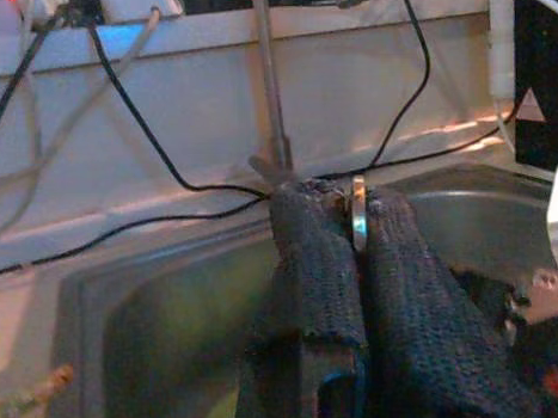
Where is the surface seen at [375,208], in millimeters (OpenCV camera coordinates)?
(18, 0, 90)

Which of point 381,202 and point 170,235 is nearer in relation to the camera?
point 381,202

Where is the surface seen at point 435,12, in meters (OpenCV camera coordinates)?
(0.217, -0.273, 0.640)

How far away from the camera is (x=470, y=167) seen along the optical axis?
0.632m

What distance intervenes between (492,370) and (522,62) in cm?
61.6

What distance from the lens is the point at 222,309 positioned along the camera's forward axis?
0.528m

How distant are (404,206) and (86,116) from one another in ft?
1.585

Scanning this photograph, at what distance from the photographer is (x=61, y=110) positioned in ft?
1.620

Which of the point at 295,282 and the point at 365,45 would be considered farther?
the point at 365,45

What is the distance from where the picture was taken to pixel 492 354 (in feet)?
0.195

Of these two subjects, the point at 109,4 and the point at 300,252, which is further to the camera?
the point at 109,4

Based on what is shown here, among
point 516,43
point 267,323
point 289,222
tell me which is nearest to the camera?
point 267,323

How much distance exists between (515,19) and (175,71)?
1.358ft

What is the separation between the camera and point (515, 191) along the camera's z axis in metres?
0.551

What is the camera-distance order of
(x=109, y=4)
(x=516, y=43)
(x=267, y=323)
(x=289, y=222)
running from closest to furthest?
(x=267, y=323) < (x=289, y=222) < (x=109, y=4) < (x=516, y=43)

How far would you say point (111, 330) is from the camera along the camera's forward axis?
0.410 meters

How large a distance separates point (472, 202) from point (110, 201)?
0.431 metres

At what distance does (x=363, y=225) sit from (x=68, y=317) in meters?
0.395

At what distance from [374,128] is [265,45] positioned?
0.724 ft

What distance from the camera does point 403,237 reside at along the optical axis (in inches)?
3.10

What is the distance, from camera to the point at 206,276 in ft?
1.695

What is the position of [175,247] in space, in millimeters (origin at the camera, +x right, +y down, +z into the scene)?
(-110, 41, 521)

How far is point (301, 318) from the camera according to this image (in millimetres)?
62
